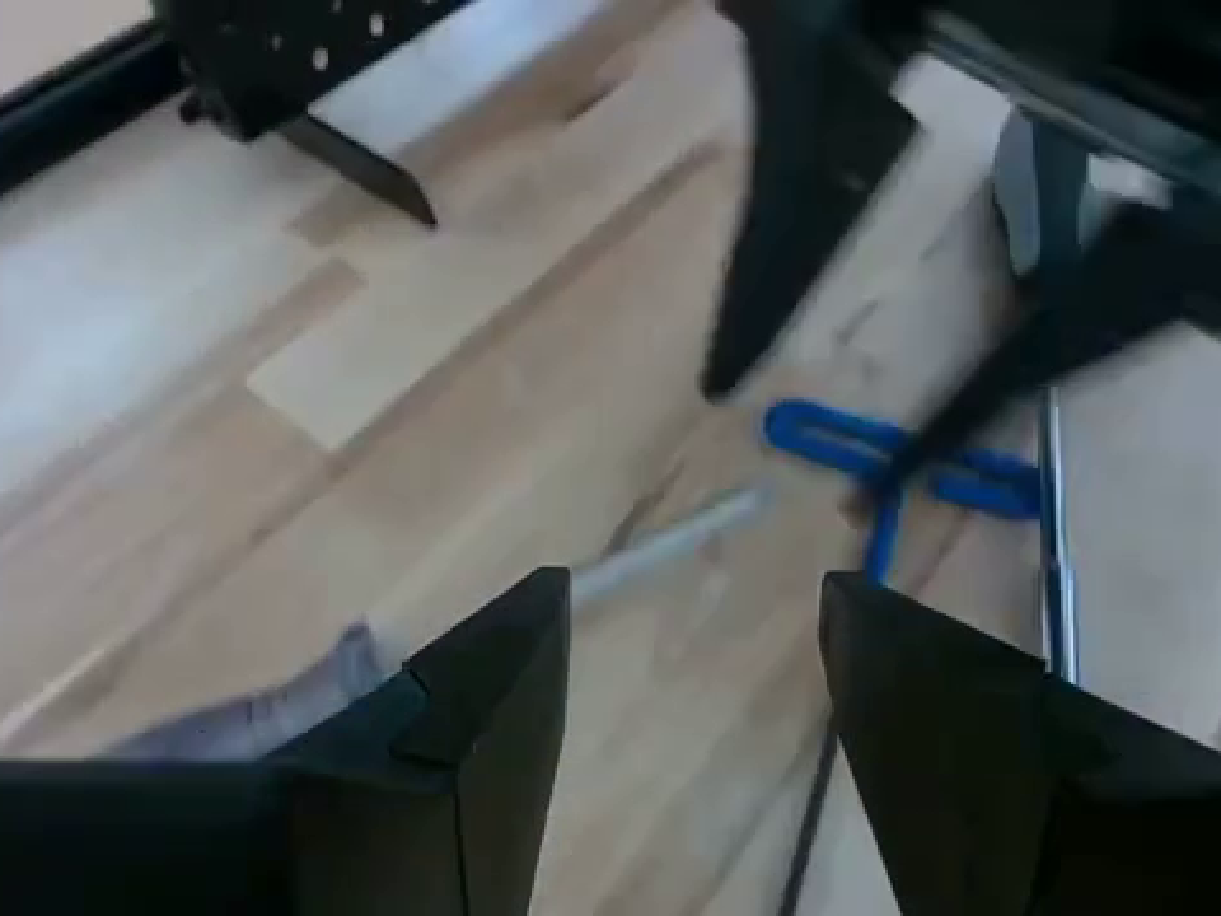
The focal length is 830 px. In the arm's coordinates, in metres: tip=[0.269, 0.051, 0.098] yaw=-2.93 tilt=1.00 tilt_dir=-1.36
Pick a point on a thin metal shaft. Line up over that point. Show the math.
Thin metal shaft: at (1051, 454)
Where the gripper would land: (663, 820)
Offset right in the image: about 0.113 m
Offset up in the image: about 0.095 m
Image right, in the arm's axes = (cos(yaw), sin(yaw)) = (cos(-2.93), sin(-2.93)) = (-0.978, -0.210)
Image up, in the arm's axes = (-sin(yaw), cos(yaw)) = (0.210, -0.978)
Move = offset right * image right + offset up * image up = 0.113 * (-0.978, -0.210) + 0.095 * (0.210, -0.978) = (-0.091, -0.117) m
Target = tip + move = (0.269, 0.051) + (-0.091, -0.117) = (0.178, -0.066) m
Distance to move = sqrt((-0.091)^2 + (-0.117)^2) = 0.148 m
Lined up before moving (within 0.02 m)? 0.148 >= 0.02, so no
